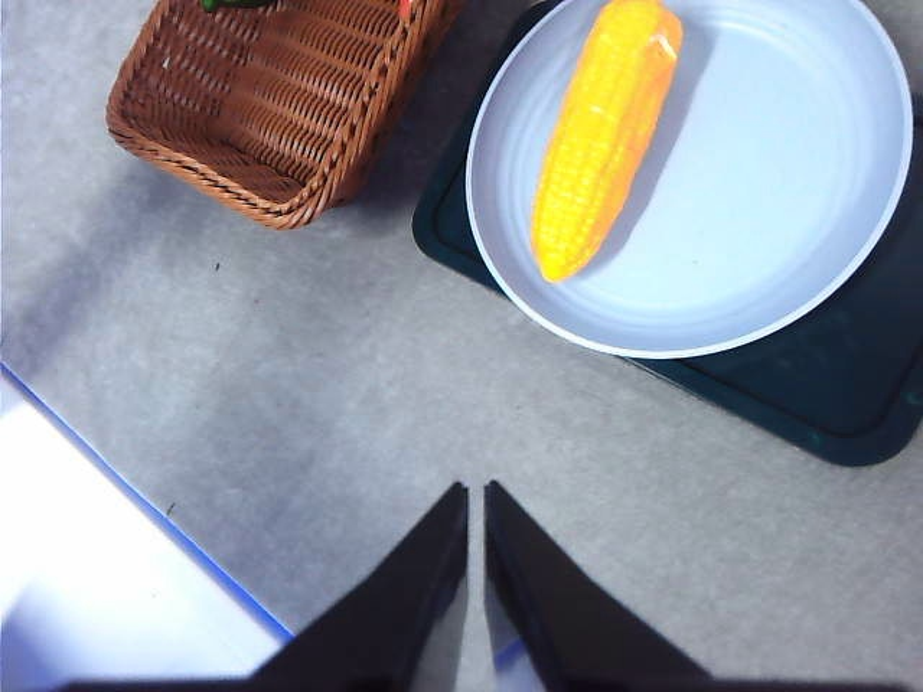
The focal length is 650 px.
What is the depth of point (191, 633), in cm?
38.3
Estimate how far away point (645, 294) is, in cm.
32.2
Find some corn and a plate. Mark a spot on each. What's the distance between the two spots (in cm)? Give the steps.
Corn: pixel (620, 82), depth ≈ 29.8 cm
Plate: pixel (767, 188), depth ≈ 30.9 cm
Gap in the image plane ≈ 8.5 cm
Depth gap = 30.9 − 29.8 = 1.1 cm
Total distance = √(gap in the image plane² + depth gap²) = √(8.5² + 1.1²) = 8.6 cm
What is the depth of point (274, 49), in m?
0.438
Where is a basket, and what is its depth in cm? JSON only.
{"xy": [270, 104], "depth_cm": 42.9}
